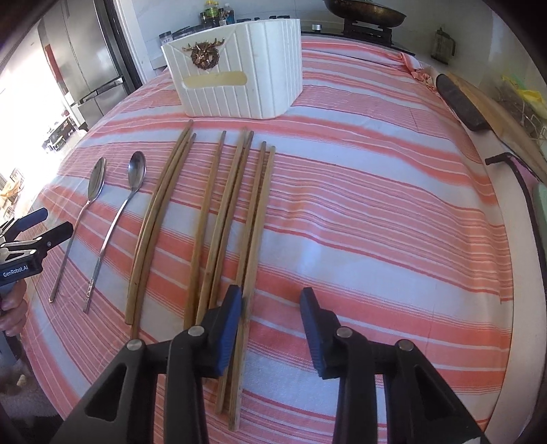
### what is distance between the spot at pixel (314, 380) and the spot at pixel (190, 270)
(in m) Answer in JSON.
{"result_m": 0.111}

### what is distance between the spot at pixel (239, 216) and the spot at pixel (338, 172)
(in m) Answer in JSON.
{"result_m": 0.095}

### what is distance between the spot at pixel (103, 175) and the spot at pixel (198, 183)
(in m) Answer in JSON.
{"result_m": 0.157}

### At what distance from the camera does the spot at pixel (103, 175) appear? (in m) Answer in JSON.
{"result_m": 0.204}

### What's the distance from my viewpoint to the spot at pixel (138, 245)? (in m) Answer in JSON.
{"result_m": 0.157}

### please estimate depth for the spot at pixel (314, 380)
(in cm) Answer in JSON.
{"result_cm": 10.0}

